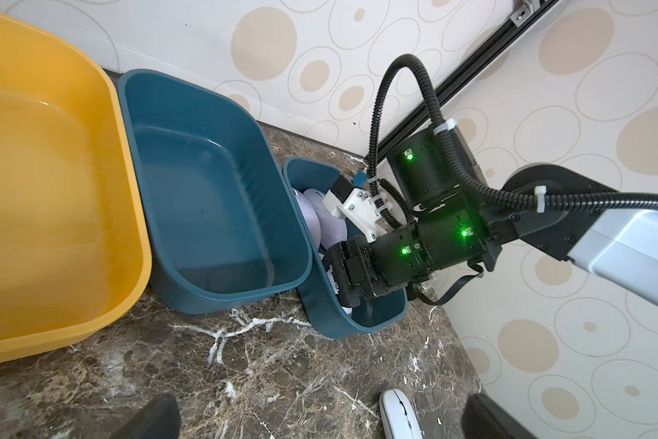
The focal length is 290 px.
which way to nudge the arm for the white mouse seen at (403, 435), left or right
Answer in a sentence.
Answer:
Compared with the jaws, the white mouse seen at (403, 435) is off to the right.
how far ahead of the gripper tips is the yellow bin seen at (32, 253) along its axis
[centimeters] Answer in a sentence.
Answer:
Along the tool axis, the yellow bin seen at (32, 253) sits beyond the tool tip by 12.6 cm.
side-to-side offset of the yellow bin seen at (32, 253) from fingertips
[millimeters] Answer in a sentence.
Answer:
The left-right offset of the yellow bin seen at (32, 253) with respect to the end effector is 212 mm to the left.
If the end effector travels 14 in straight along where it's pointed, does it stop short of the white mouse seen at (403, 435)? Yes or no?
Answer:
no
